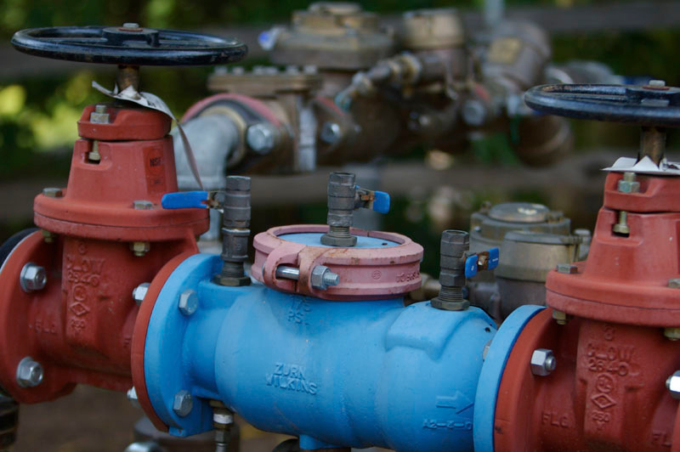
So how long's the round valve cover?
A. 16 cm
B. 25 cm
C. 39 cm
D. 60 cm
A
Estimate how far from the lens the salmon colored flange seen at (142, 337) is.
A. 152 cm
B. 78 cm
A
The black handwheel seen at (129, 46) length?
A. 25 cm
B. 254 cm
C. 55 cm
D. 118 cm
A
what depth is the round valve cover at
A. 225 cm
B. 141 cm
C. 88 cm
B
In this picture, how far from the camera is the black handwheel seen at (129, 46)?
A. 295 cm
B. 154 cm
B
